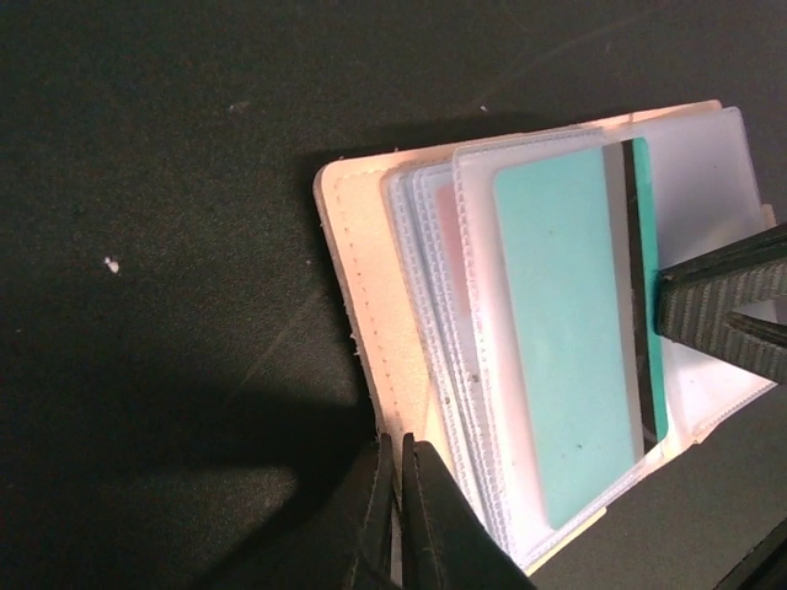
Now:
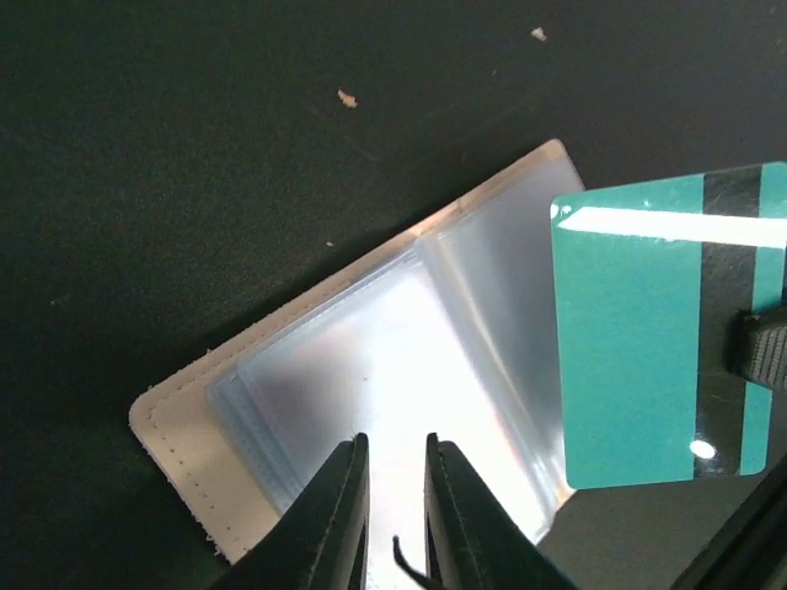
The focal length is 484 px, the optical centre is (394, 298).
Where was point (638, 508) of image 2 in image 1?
[742, 449]
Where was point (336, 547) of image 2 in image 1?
on the gripper
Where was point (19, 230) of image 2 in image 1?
[205, 24]
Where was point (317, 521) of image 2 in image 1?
on the gripper
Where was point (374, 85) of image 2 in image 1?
out of view
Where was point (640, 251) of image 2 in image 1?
out of view
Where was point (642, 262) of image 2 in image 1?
out of view
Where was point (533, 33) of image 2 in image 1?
out of view
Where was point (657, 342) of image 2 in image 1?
out of view
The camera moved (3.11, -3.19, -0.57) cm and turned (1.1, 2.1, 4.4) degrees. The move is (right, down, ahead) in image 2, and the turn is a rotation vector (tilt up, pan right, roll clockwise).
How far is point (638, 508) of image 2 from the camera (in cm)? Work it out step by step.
Match in image 1: (742, 449)
Lens distortion: small
Without the rotation = (742, 449) rotated by (-1.1, -2.1, -4.4) degrees = (728, 429)
Disparity in x = 728 - 638 = 90 px
Pixels from centre = 728 - 394 = 334 px
Depth = (focal length × move right - pixels from centre × move ahead) / disparity = (484 × 3.11 - 334 × (-0.57)) / 90 = (1505.24 - (-190.38)) / 90 = 1695.62 / 90 = 18.8 cm
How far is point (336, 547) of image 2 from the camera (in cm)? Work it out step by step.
Match in image 1: it moves with the camera, so can't triangulate
Estimated depth ≈ 6.2 cm
